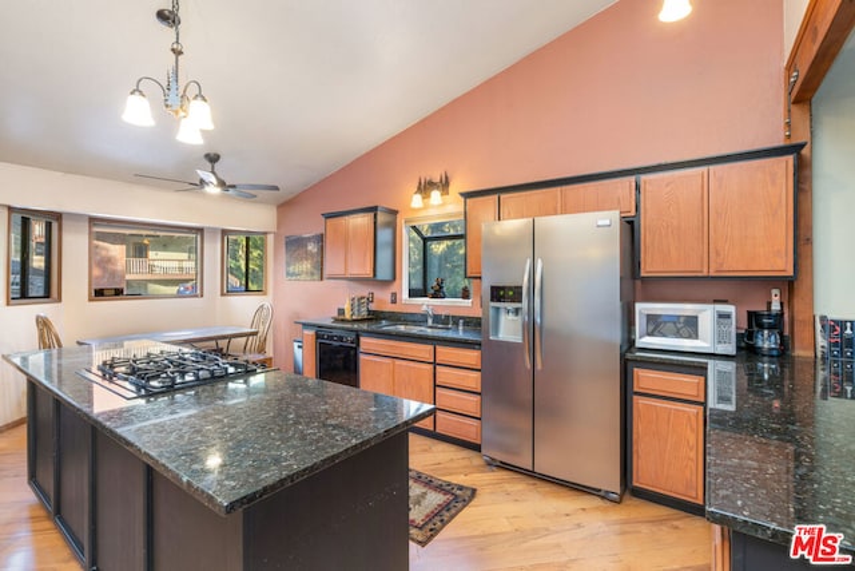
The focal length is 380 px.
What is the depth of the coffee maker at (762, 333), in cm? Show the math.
Edge pixels: (764, 310), (765, 356)
Actual span: about 27.6 cm
Apparent span = sqrt((765 - 764)^2 + (356 - 310)^2) = 46 px
Distance from the camera = focal length * actual span / apparent span = 380 * 27.6 / 46 = 228.0 cm
